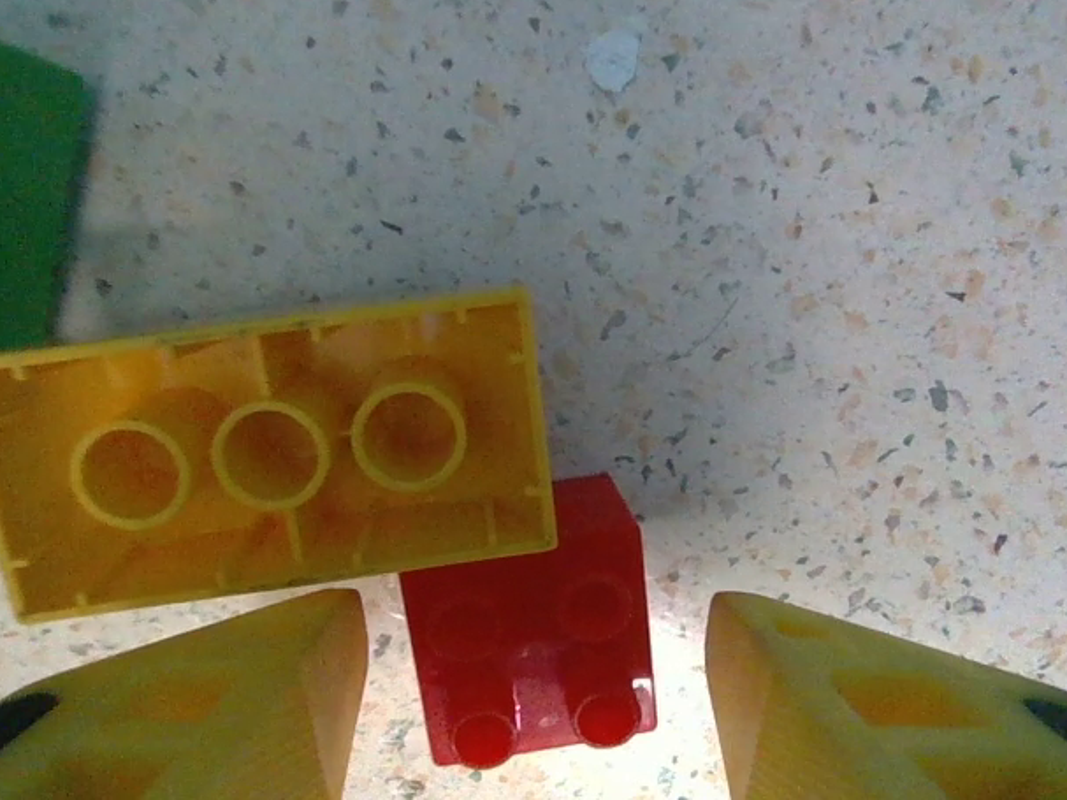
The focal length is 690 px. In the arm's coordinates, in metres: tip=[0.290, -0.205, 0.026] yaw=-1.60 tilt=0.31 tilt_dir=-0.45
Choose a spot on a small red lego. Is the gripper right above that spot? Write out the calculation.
Small red lego: at (528, 632)
Spot straight below the gripper: (533, 628)
Offset right in the picture ~ -0.001 m
Offset up in the picture ~ 0.002 m
Picture right, in the arm's axes = (cos(yaw), sin(yaw)) = (cos(-1.60), sin(-1.60)) = (-0.029, -1.000)
Picture up, in the arm's axes = (-sin(yaw), cos(yaw)) = (1.000, -0.029)
Move = offset right * picture right + offset up * picture up = -0.001 * (-0.029, -1.000) + 0.002 * (1.000, -0.029) = (0.002, 0.001) m
New position = tip + move = (0.290, -0.205) + (0.002, 0.001) = (0.292, -0.204) m
Distance to move = sqrt(0.002**2 + 0.001**2) = 0.002 m
Lined up (within 0.02 m)? 0.002 < 0.02, so yes
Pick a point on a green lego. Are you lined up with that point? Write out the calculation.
Green lego: at (14, 203)
Spot straight below the gripper: (533, 628)
Offset right in the picture ~ -0.061 m
Offset up in the picture ~ 0.056 m
Picture right, in the arm's axes = (cos(yaw), sin(yaw)) = (cos(-1.60), sin(-1.60)) = (-0.029, -1.000)
Picture up, in the arm's axes = (-sin(yaw), cos(yaw)) = (1.000, -0.029)
Move = offset right * picture right + offset up * picture up = -0.061 * (-0.029, -1.000) + 0.056 * (1.000, -0.029) = (0.058, 0.059) m
New position = tip + move = (0.290, -0.205) + (0.058, 0.059) = (0.348, -0.146) m
Distance to move = sqrt(0.058**2 + 0.059**2) = 0.083 m
Lined up (within 0.02 m)? 0.083 >= 0.02, so no
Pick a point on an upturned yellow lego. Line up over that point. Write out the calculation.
Upturned yellow lego: at (262, 458)
Spot straight below the gripper: (533, 628)
Offset right in the picture ~ -0.034 m
Offset up in the picture ~ 0.026 m
Picture right, in the arm's axes = (cos(yaw), sin(yaw)) = (cos(-1.60), sin(-1.60)) = (-0.029, -1.000)
Picture up, in the arm's axes = (-sin(yaw), cos(yaw)) = (1.000, -0.029)
Move = offset right * picture right + offset up * picture up = -0.034 * (-0.029, -1.000) + 0.026 * (1.000, -0.029) = (0.027, 0.033) m
New position = tip + move = (0.290, -0.205) + (0.027, 0.033) = (0.317, -0.172) m
Distance to move = sqrt(0.027**2 + 0.033**2) = 0.043 m
Already lined up (within 0.02 m)? 0.043 >= 0.02, so no
